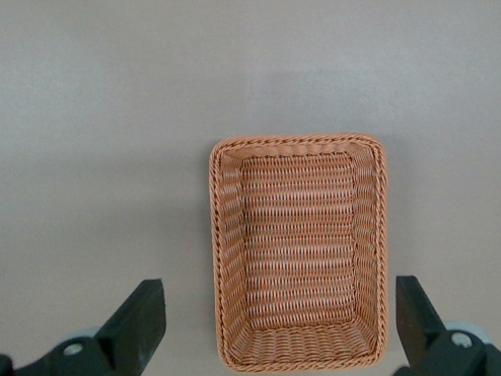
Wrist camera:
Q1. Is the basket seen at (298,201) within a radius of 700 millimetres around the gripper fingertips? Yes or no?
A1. Yes

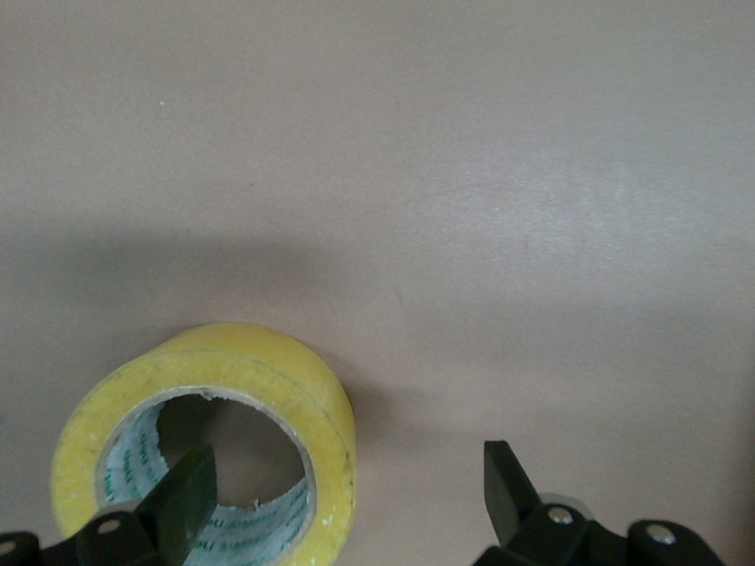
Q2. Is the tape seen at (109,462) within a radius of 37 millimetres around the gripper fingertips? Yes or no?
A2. No

